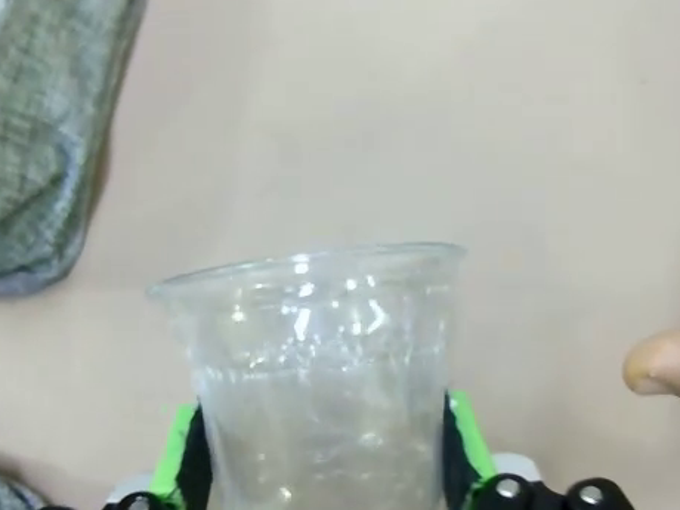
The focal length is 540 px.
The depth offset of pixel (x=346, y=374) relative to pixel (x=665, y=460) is -1.7 in.
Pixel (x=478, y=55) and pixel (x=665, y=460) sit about 7.0 in from each other.
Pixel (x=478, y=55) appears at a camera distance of 8.5 in.
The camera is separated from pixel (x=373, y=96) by 8.4 in.
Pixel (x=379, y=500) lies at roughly 4.9 in from the camera.
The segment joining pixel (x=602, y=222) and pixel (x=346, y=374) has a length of 5.0 in.
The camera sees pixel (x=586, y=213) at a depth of 7.6 in.
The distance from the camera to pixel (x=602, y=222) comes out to 7.6 in.
